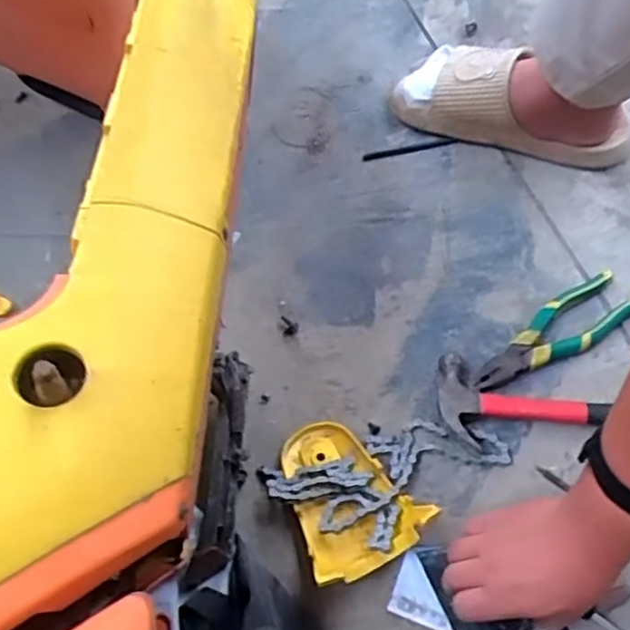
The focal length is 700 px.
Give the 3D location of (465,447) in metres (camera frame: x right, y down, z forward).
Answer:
(0.143, 0.126, 0.651)

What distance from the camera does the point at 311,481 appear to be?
64.0 cm

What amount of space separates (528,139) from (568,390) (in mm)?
302

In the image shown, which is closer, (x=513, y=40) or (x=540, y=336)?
(x=540, y=336)

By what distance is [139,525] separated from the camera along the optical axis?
42.0cm

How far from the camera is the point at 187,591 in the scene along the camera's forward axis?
596 mm

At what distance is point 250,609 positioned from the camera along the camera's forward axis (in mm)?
576

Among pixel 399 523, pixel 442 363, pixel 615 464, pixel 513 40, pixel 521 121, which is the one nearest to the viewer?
pixel 615 464

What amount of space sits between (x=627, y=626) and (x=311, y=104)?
26.07 inches

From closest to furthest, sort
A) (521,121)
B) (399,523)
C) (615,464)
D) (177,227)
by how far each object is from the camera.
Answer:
1. (615,464)
2. (177,227)
3. (399,523)
4. (521,121)

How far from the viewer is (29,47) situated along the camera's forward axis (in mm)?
786

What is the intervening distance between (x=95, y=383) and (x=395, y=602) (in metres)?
0.34

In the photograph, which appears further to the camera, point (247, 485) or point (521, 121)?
point (521, 121)

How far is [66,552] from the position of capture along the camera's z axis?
0.39m

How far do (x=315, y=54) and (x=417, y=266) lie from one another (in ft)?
1.12

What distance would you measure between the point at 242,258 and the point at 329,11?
0.40 m

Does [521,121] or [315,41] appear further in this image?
[315,41]

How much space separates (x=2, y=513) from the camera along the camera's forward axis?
400mm

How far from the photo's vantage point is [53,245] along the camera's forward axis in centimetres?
80.4

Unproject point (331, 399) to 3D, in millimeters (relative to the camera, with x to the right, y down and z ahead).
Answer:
(17, 85, 696)

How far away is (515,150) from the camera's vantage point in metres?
0.82

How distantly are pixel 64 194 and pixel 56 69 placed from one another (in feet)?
0.46

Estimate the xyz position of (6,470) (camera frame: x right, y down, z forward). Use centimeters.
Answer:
(-17.8, 9.0, 40.7)
